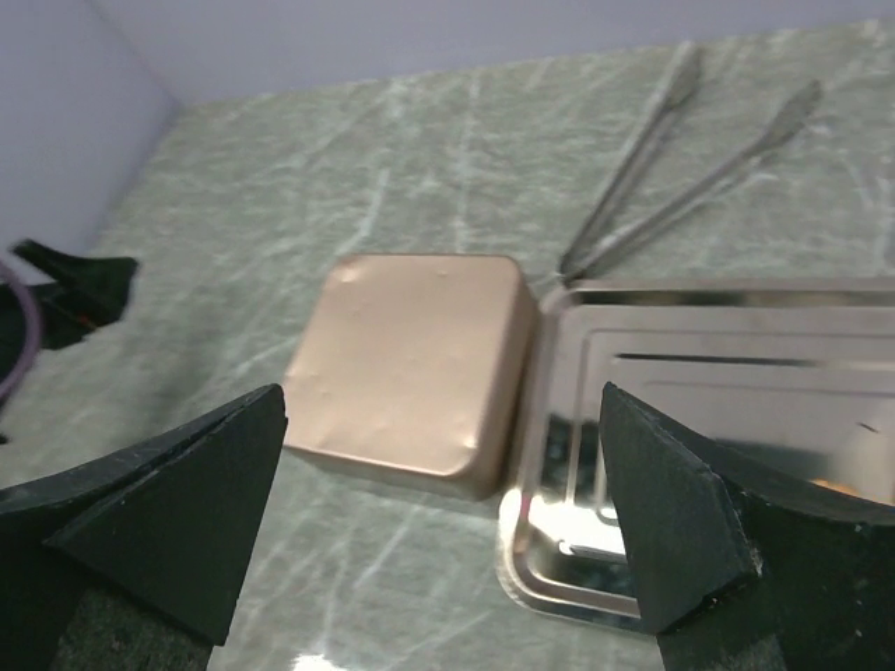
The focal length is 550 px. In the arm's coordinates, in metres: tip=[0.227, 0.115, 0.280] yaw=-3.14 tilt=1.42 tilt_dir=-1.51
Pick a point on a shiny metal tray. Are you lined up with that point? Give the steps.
Shiny metal tray: pixel (778, 369)
Where the gripper would land, going straight down: (597, 553)
Offset right in the image: about 0.141 m
Offset up in the image: about 0.117 m
Image right, in the arm's axes = (cos(yaw), sin(yaw)) = (cos(-3.14), sin(-3.14)) = (-1.000, -0.002)
Image up, in the arm's axes = (-sin(yaw), cos(yaw)) = (0.002, -1.000)
Move = offset right * image right + offset up * image up = 0.141 * (-1.000, -0.002) + 0.117 * (0.002, -1.000) = (-0.141, -0.117) m
Goal = tip + move = (0.227, 0.115) + (-0.141, -0.117) = (0.086, -0.002) m
Distance to move = sqrt((-0.141)^2 + (-0.117)^2) = 0.183 m
Lined up (within 0.02 m)? 0.183 >= 0.02, so no
